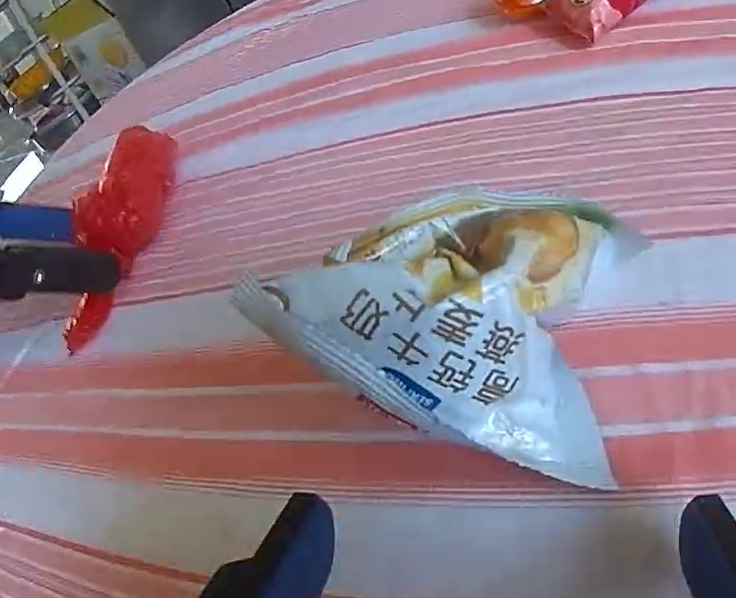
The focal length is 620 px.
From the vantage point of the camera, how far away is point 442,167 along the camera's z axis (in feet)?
0.803

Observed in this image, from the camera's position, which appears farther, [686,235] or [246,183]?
[246,183]

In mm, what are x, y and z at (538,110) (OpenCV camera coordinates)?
(70, -82, 246)

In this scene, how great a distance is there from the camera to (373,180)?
0.257m

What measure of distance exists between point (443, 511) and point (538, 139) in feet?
0.507

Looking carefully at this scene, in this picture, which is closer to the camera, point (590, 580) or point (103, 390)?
point (590, 580)

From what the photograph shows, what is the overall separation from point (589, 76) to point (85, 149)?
1.370 feet

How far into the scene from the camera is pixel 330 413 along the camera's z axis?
18.6 centimetres

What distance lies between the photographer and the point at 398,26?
0.365 meters

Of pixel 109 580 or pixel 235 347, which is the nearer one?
pixel 109 580

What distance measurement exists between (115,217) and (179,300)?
0.182ft

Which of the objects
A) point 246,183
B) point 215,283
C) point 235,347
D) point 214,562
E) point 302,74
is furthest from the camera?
point 302,74

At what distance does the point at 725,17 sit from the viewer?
24.9 cm

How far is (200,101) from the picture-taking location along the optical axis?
1.367 feet

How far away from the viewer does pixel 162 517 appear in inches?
7.43

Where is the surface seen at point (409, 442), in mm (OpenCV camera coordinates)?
(11, 40, 167)

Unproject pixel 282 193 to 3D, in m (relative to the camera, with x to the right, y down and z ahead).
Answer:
(-0.041, -0.049, 0.281)

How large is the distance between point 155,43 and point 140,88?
1142 mm

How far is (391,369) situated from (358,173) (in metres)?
0.152

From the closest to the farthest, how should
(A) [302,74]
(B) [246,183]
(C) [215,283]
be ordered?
(C) [215,283], (B) [246,183], (A) [302,74]

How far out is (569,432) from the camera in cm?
13.3

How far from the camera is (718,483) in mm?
122

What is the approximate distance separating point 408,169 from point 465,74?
2.95 inches
